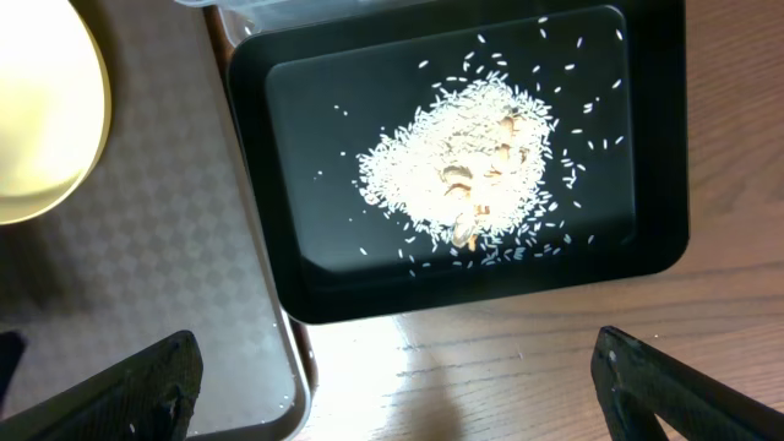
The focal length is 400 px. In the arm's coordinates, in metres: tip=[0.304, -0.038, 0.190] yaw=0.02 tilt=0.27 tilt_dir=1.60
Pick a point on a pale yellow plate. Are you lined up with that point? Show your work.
Pale yellow plate: at (55, 97)
Spot straight below the gripper: (390, 223)
Offset right in the picture ≈ -0.237 m
Offset up in the picture ≈ 0.089 m
Picture right, in the arm's axes = (cos(yaw), sin(yaw)) = (cos(0.02), sin(0.02)) = (1.000, 0.020)
Picture up, in the arm's axes = (-sin(yaw), cos(yaw)) = (-0.020, 1.000)
Move = offset right × picture right + offset up × picture up = -0.237 × (1.000, 0.020) + 0.089 × (-0.020, 1.000) = (-0.239, 0.084) m
Goal = tip + move = (0.304, -0.038) + (-0.239, 0.084) = (0.065, 0.046) m
Length of the move = √((-0.239)² + 0.084²) = 0.253 m
Lined up (within 0.02 m)? 0.253 ≥ 0.02, so no
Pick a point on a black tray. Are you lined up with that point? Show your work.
Black tray: at (341, 63)
Spot straight below the gripper: (390, 223)
Offset right in the picture ≈ -0.035 m
Offset up in the picture ≈ 0.113 m
Picture right, in the arm's axes = (cos(yaw), sin(yaw)) = (cos(0.02), sin(0.02)) = (1.000, 0.020)
Picture up, in the arm's axes = (-sin(yaw), cos(yaw)) = (-0.020, 1.000)
Move = offset right × picture right + offset up × picture up = -0.035 × (1.000, 0.020) + 0.113 × (-0.020, 1.000) = (-0.037, 0.112) m
Goal = tip + move = (0.304, -0.038) + (-0.037, 0.112) = (0.267, 0.074) m
Length of the move = √((-0.037)² + 0.112²) = 0.118 m
Lined up (within 0.02 m)? 0.118 ≥ 0.02, so no
